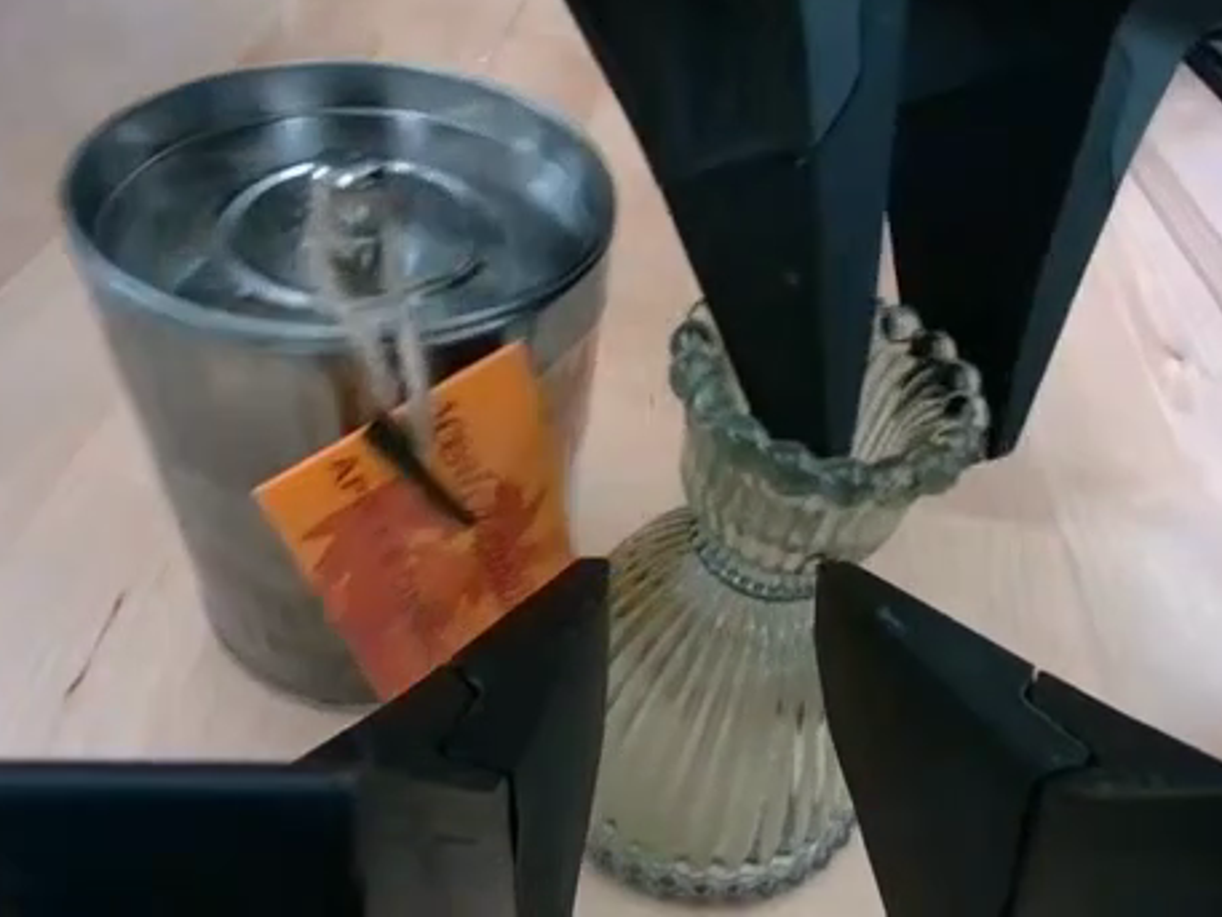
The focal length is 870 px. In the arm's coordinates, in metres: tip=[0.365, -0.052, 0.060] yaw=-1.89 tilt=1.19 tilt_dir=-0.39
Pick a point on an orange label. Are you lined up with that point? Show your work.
Orange label: at (442, 538)
Spot straight below the gripper: (676, 690)
Error right in the image ≈ -0.034 m
Error up in the image ≈ 0.000 m
Image right, in the arm's axes = (cos(yaw), sin(yaw)) = (cos(-1.89), sin(-1.89)) = (-0.314, -0.949)
Image up, in the arm's axes = (-sin(yaw), cos(yaw)) = (0.949, -0.314)
Move = error right × image right + error up × image up = -0.034 × (-0.314, -0.949) + 0.000 × (0.949, -0.314) = (0.011, 0.032) m
Target = tip + move = (0.365, -0.052) + (0.011, 0.032) = (0.376, -0.020) m
Distance to move = √(0.011² + 0.032²) = 0.034 m
Lined up (within 0.02 m)? 0.034 ≥ 0.02, so no
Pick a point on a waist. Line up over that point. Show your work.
Waist: at (763, 576)
Spot straight below the gripper: (676, 690)
Error right in the image ≈ 0.010 m
Error up in the image ≈ 0.009 m
Image right, in the arm's axes = (cos(yaw), sin(yaw)) = (cos(-1.89), sin(-1.89)) = (-0.314, -0.949)
Image up, in the arm's axes = (-sin(yaw), cos(yaw)) = (0.949, -0.314)
Move = error right × image right + error up × image up = 0.010 × (-0.314, -0.949) + 0.009 × (0.949, -0.314) = (0.005, -0.012) m
Target = tip + move = (0.365, -0.052) + (0.005, -0.012) = (0.370, -0.064) m
Distance to move = √(0.005² + (-0.012)²) = 0.013 m
Lined up already (within 0.02 m)? 0.013 < 0.02, so yes
